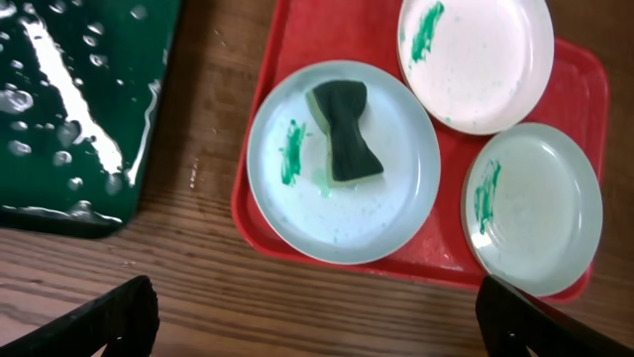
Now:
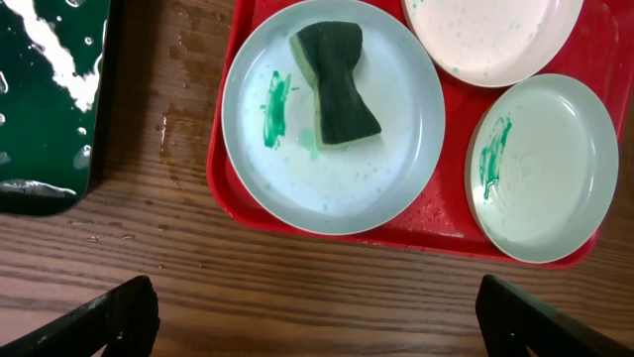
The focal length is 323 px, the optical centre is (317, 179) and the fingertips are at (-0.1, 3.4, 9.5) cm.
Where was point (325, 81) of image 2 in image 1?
[336, 128]
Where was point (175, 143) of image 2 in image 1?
[204, 180]
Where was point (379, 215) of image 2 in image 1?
[384, 247]
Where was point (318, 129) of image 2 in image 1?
[329, 168]
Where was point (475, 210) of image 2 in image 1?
[472, 245]
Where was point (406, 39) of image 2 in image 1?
[404, 94]
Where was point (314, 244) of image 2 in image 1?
[325, 274]
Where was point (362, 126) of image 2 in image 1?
[366, 166]
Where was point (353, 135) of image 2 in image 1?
[359, 173]
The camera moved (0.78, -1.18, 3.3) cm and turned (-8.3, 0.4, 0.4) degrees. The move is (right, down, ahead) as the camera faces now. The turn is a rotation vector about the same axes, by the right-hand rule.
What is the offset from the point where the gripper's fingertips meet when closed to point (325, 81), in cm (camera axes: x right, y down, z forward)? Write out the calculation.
In image 1: (336, 128)
Lens distortion: small
With the camera's turn undone = (336, 128) rotated by (8.3, -0.4, -0.4) degrees = (334, 78)
Disparity in x = 334 - 325 = 9 px, too small to triangulate
Depth: about 23.8 cm
Right of the camera = (x - centre x) * depth / focal length = (325 - 317) * 23.8 / 323 = 0.6 cm
Down from the camera = (y - centre y) * depth / focal length = (81 - 179) * 23.8 / 323 = -7.2 cm
Offset = (right, down, depth) - fingertips = (0.6, -7.2, 23.8) - (-0.1, 3.4, 9.5) = (0.7, -10.6, 14.3) cm
Is that point where the fingertips would close? no
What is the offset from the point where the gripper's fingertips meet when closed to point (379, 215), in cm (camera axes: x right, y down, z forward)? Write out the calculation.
In image 1: (384, 247)
Lens distortion: small
With the camera's turn undone = (384, 247) rotated by (8.3, -0.4, -0.4) degrees = (381, 199)
Disparity in y = 199 - 215 = -16 px
Pixels from centre = 199 - 179 = 20 px
Depth = (focal length * move down - pixels from centre * move ahead) / disparity = (323 * (-1.18) - 20 * 3.3) / (-16) = (-381.14 - 66) / (-16) = -447.14 / (-16) = 27.9 cm
Right of the camera = (x - centre x) * depth / focal length = (379 - 317) * 27.9 / 323 = 5.4 cm
Down from the camera = (y - centre y) * depth / focal length = (215 - 179) * 27.9 / 323 = 3.1 cm
Offset = (right, down, depth) - fingertips = (5.4, 3.1, 27.9) - (-0.1, 3.4, 9.5) = (5.5, -0.3, 18.4) cm
Is that point where the fingertips would close? no
